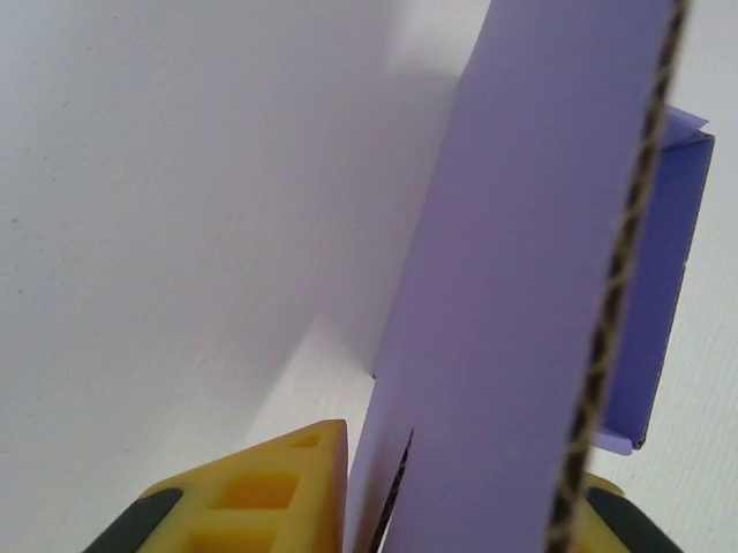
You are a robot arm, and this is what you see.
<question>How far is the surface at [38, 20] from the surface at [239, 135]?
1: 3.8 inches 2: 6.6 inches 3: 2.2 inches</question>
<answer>1</answer>
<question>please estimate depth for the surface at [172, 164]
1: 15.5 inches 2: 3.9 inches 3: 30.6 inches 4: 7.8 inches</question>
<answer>4</answer>
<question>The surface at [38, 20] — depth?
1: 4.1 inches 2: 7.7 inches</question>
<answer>2</answer>
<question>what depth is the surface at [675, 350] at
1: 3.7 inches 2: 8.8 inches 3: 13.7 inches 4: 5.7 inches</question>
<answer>2</answer>
